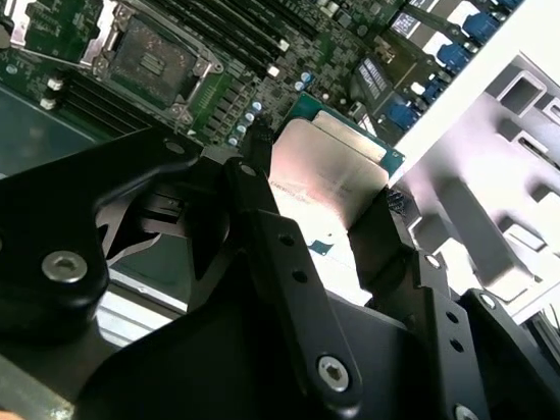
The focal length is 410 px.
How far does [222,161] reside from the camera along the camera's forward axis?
0.12 meters

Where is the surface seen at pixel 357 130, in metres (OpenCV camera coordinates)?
(0.026, -0.027, 0.136)

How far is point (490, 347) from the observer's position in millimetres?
101

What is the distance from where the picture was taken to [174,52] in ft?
1.10

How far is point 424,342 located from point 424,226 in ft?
1.24

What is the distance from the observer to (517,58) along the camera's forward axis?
13.35 inches

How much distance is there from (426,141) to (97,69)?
10.90 inches

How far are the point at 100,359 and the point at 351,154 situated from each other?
101mm

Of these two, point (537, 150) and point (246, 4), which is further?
point (537, 150)

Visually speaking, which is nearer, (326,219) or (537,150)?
(326,219)

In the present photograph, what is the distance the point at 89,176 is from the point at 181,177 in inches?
0.94

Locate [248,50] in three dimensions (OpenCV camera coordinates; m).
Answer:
(-0.026, -0.132, 0.333)

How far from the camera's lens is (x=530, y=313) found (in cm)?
51.8

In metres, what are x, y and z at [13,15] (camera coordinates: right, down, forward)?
(-0.185, -0.136, 0.281)

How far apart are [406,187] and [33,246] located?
0.39m

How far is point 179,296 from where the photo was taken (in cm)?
28.8

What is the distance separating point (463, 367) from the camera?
0.257 feet

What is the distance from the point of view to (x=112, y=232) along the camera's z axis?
9.1 cm

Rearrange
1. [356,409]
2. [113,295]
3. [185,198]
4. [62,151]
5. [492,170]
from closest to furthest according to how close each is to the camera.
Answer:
[356,409]
[185,198]
[113,295]
[62,151]
[492,170]

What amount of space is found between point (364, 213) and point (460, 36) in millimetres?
139

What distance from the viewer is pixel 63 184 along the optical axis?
0.259ft

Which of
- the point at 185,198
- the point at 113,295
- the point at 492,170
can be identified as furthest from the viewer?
the point at 492,170

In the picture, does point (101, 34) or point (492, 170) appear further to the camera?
point (492, 170)
